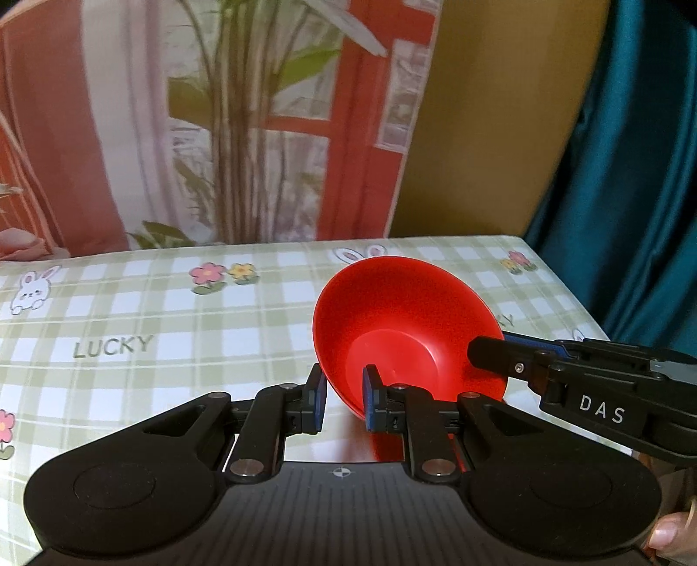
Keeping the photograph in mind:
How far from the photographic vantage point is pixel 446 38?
273 mm

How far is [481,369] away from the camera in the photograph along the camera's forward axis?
17.5cm

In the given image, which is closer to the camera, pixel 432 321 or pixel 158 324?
pixel 432 321

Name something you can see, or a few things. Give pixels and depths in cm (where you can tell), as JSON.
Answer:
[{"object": "red door", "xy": [354, 138], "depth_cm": 35.1}, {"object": "teal curtain", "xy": [632, 174]}, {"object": "checked tablecloth", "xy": [174, 331], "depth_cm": 27.8}, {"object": "red bowl", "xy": [405, 326], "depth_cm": 20.3}]

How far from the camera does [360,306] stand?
190mm

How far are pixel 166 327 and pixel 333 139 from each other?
0.27 m

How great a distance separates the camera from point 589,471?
4.7 centimetres

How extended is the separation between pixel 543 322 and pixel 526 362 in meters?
0.28

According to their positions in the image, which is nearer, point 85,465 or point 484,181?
point 85,465

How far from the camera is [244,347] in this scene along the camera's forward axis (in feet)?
0.92

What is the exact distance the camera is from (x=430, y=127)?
0.36 meters

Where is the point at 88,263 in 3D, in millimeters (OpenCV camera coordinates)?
(-319, -40, 322)

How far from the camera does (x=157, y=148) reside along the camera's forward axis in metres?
0.30

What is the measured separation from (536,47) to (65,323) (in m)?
0.67

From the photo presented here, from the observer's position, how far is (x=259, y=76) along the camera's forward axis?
0.27 metres

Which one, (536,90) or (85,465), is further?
(536,90)

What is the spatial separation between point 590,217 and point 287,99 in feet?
1.64

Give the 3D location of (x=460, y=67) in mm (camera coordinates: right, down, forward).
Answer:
(144, -273, 303)
